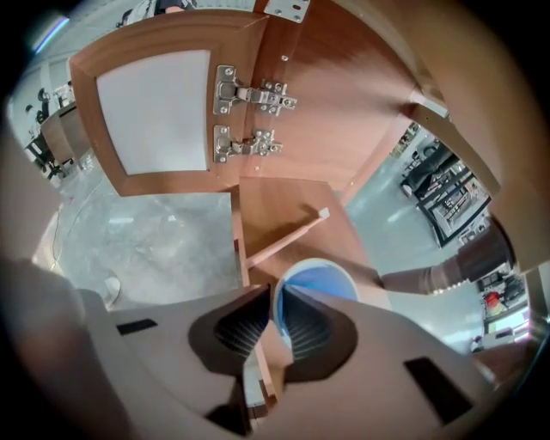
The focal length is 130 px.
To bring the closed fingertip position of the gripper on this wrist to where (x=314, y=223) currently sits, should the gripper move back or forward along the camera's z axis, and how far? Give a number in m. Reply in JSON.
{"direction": "forward", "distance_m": 0.113}

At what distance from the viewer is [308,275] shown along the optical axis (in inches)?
4.68

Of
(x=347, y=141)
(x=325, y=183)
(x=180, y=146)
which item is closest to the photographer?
(x=180, y=146)

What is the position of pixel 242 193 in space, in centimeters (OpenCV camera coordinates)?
(-6.4, -4.8, 23.4)

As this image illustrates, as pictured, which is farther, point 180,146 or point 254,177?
point 254,177

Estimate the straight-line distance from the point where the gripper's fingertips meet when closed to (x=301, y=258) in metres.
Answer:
0.08

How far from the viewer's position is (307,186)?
0.28m

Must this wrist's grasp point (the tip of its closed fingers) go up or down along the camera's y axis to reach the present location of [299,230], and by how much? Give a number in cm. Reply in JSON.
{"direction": "up", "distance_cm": 3.5}

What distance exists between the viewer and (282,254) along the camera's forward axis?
177 millimetres

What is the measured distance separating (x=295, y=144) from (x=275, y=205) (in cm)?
11.8

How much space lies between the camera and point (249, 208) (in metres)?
0.22

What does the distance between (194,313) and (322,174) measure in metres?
0.33

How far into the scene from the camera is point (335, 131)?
205 millimetres

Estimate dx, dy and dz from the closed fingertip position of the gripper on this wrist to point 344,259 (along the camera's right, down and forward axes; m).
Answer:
(0.115, 0.012, 0.084)

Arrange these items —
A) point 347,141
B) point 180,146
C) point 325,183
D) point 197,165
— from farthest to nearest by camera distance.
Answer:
point 325,183 → point 347,141 → point 197,165 → point 180,146

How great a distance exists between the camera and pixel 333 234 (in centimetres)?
21.7

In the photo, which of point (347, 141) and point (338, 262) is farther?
point (347, 141)

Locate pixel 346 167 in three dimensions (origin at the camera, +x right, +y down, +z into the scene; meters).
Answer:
(0.176, -0.132, 0.290)

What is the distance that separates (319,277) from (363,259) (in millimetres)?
135

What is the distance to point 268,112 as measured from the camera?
0.15 meters

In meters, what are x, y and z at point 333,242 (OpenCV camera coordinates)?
(0.094, 0.039, 0.206)

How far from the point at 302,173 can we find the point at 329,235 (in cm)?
14.9

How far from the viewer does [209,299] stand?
0.07 meters

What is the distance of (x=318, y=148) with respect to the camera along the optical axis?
0.23 metres

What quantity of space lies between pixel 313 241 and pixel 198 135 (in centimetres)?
23.9

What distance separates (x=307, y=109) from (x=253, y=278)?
0.844ft
